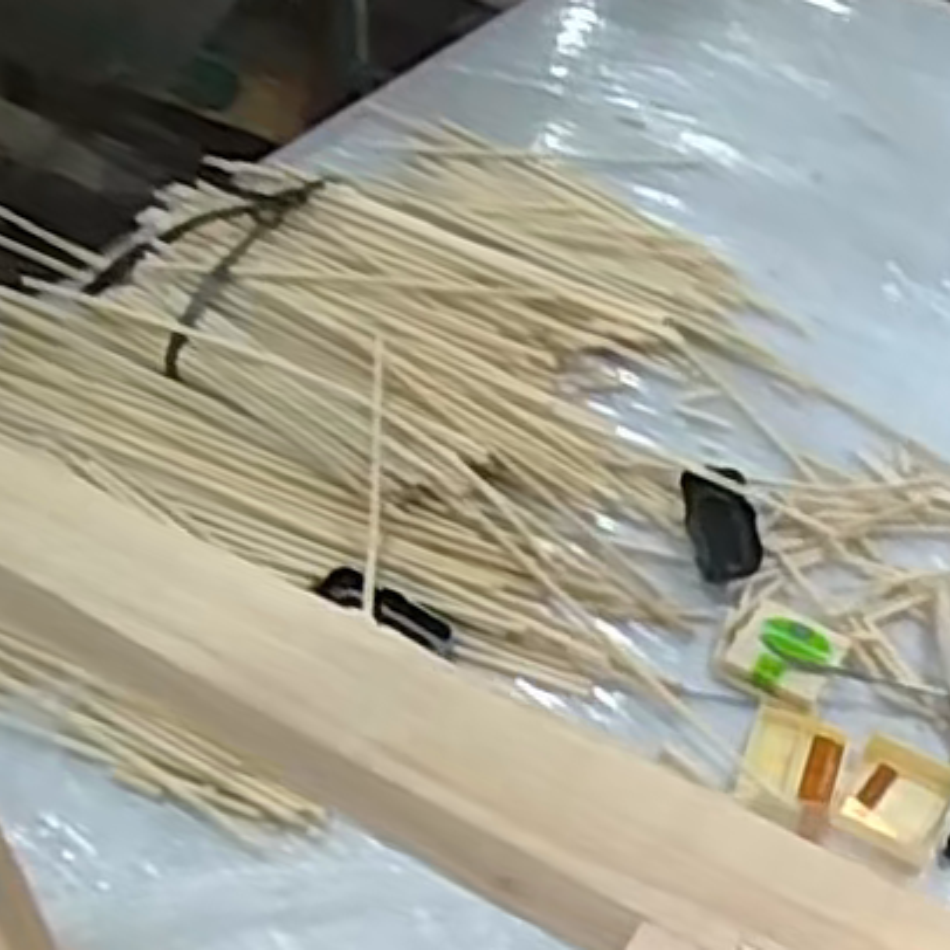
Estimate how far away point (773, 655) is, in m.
1.113
